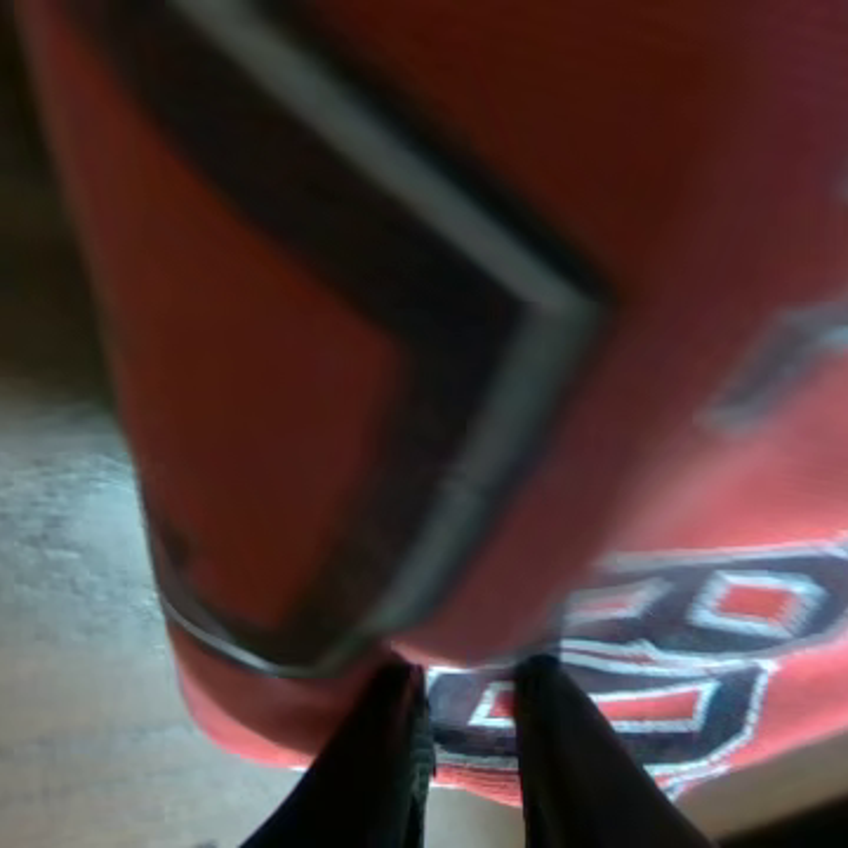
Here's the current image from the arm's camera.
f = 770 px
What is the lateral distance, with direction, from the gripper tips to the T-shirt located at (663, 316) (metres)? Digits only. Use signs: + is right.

+0.023

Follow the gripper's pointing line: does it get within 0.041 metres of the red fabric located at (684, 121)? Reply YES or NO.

NO.

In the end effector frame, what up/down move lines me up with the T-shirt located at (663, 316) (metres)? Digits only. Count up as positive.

+0.045

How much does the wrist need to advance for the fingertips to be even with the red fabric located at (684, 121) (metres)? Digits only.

0.010

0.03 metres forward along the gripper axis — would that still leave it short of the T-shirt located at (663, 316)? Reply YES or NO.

NO.

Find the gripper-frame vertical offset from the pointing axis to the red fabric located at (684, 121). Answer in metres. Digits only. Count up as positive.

+0.066

